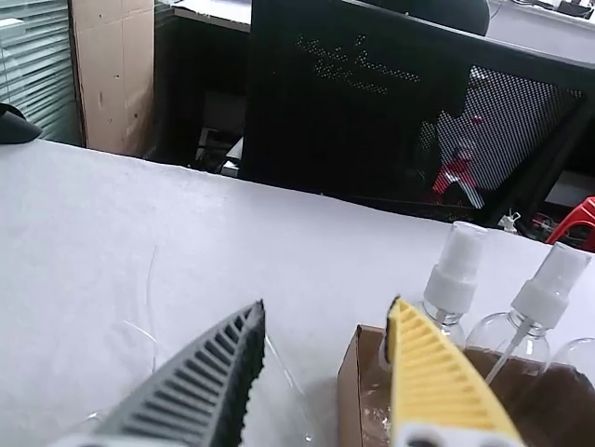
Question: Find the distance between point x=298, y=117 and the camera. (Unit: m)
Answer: 0.726 m.

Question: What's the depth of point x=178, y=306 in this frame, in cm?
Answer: 39.4 cm.

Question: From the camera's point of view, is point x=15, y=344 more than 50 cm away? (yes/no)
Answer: No.

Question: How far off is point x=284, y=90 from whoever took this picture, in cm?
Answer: 69.8 cm.

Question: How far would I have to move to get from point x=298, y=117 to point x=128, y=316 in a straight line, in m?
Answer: 0.466 m.

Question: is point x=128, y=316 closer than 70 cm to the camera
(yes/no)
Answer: Yes.

